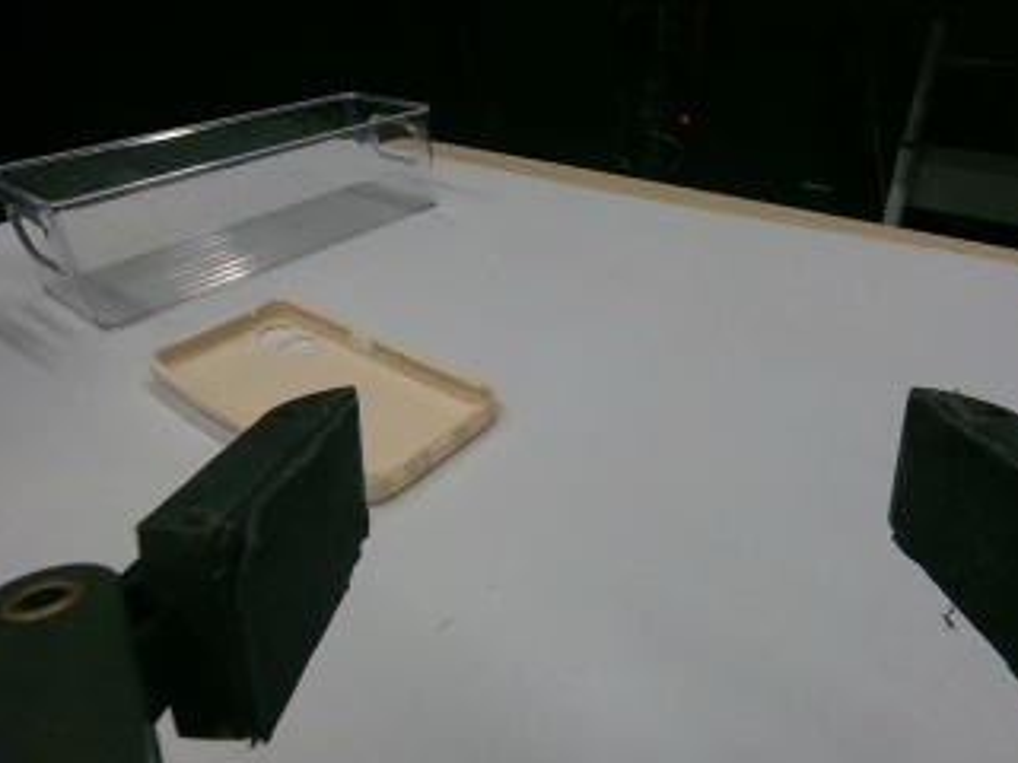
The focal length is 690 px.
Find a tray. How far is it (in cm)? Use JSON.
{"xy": [163, 214], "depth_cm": 37.6}
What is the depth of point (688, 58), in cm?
190.8
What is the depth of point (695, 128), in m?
1.999
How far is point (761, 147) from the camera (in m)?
1.888
